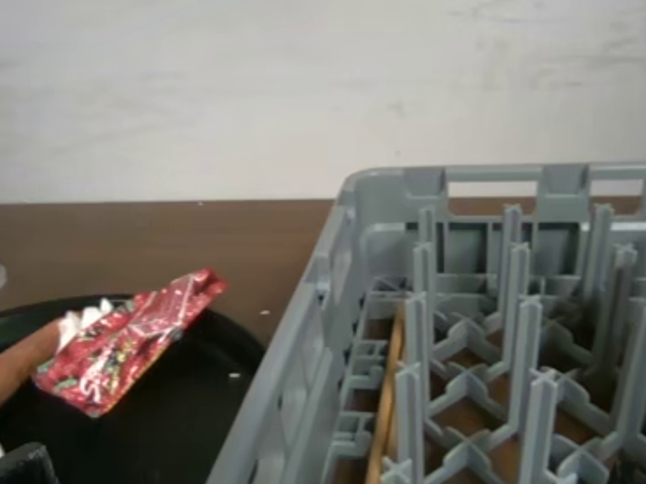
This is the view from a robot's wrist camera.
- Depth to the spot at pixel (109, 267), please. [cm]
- 55.4 centimeters
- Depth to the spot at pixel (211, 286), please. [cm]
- 42.1 centimeters
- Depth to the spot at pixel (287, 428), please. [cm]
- 24.3 centimeters
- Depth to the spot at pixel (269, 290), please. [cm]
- 48.6 centimeters
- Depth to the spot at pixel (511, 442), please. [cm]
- 29.2 centimeters
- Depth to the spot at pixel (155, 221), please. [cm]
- 64.1 centimeters
